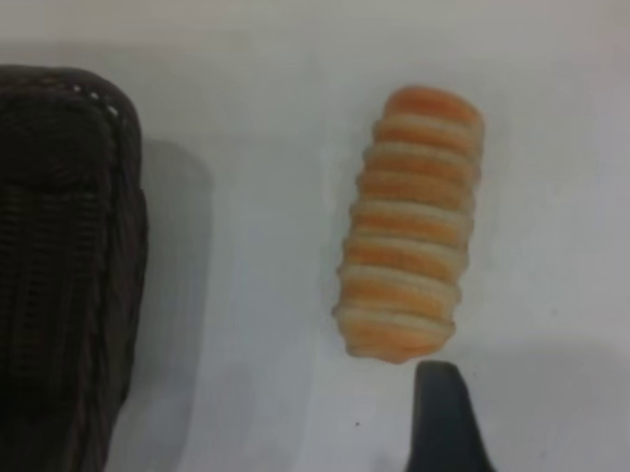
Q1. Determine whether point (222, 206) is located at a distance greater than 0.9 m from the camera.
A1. no

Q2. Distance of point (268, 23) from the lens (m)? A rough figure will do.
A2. 0.41 m

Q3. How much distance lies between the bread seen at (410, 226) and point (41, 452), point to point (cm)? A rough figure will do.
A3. 20 cm

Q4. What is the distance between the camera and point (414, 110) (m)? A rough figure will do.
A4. 0.34 m

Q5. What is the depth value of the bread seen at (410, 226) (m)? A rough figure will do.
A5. 0.32 m

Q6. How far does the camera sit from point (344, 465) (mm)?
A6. 334 mm

